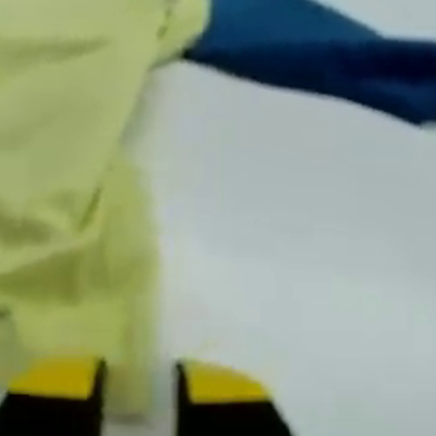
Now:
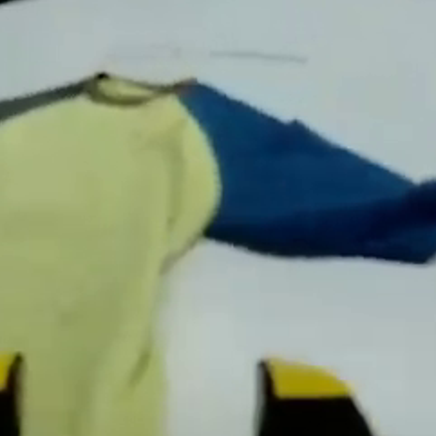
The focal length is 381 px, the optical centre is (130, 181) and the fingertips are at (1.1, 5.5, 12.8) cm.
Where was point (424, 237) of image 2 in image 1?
[419, 99]
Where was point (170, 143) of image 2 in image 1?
out of view
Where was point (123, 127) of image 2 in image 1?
out of view
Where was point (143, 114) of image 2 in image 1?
out of view
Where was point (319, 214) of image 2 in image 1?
[309, 48]
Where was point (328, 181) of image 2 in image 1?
[321, 29]
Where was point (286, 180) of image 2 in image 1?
[278, 22]
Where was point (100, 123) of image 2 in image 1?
out of view
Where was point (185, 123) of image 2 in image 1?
out of view
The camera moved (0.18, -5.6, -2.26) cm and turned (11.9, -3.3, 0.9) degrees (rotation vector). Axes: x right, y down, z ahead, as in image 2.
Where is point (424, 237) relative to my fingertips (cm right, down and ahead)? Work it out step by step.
Match in image 1: (419, 99)
Lens distortion: too large to triangulate
Depth ≈ 18.5 cm
Right of the camera ≈ 18.4 cm
Down from the camera ≈ 3.5 cm
Offset = (right, down, depth) - fingertips = (18.4, 3.5, 18.5) - (1.1, 5.5, 12.8) = (17.3, -2.0, 5.7) cm
Would closing now pinch that exact spot? no
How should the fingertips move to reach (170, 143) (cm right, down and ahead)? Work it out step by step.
Match in image 1: out of view, so can't triangulate
Depth ≈ 31.0 cm
Right of the camera = (x - centre x) · depth / focal length = (170 - 130) · 31.0 / 381 = 3.3 cm
Down from the camera = (y - centre y) · depth / focal length = (143 - 181) · 31.0 / 381 = -3.1 cm
Offset = (right, down, depth) - fingertips = (3.3, -3.1, 31.0) - (1.1, 5.5, 12.8) = (2.2, -8.6, 18.2) cm
Would closing now pinch that exact spot? no
